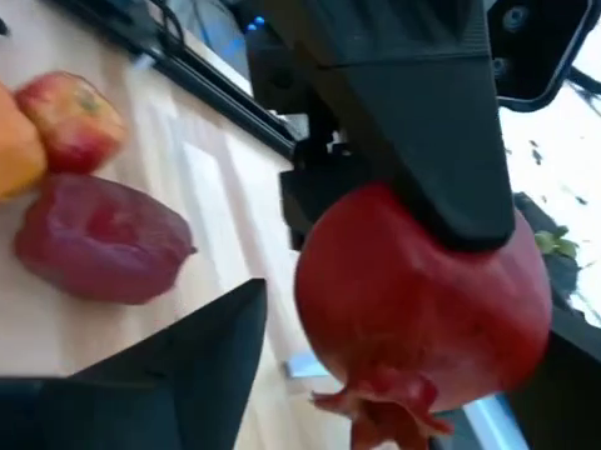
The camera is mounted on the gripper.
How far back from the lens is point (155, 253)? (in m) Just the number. 0.23
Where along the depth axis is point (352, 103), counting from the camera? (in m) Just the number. 0.07
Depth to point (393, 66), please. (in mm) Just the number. 68
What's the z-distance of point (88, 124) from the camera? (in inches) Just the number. 10
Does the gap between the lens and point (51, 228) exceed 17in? Nope
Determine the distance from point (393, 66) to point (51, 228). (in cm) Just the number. 19
